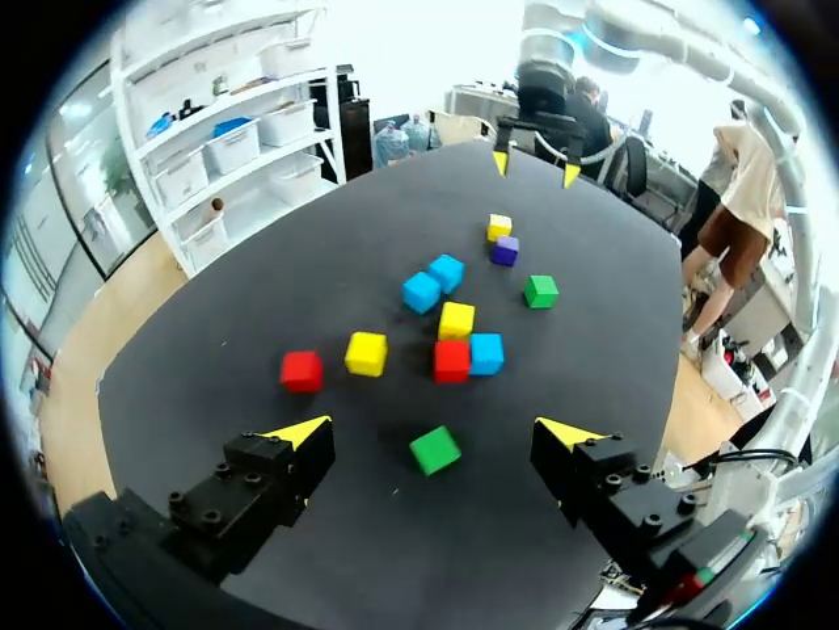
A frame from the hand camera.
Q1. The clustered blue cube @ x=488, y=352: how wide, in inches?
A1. Roughly 1.3 in

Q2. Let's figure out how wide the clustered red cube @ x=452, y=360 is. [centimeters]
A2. Roughly 3.3 cm

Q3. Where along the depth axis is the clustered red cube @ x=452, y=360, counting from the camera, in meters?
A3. Roughly 0.254 m

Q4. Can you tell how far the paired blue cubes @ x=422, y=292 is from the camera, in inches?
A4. Roughly 11.8 in

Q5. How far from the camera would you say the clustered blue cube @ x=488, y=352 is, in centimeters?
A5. Roughly 26.0 cm

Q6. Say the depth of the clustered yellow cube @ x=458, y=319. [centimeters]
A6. Roughly 28.1 cm

